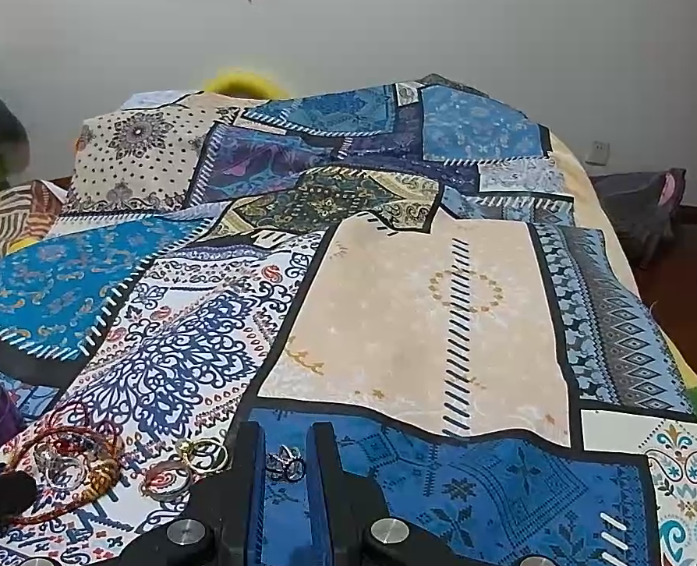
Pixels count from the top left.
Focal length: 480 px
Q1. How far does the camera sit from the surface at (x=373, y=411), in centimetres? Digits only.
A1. 22.1

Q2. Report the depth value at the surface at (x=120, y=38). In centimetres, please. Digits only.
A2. 131.8

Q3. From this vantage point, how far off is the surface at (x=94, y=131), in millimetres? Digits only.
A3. 679

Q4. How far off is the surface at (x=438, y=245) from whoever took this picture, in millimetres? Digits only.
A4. 389

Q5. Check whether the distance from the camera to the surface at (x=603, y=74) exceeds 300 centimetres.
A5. no

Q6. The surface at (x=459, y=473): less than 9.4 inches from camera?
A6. yes

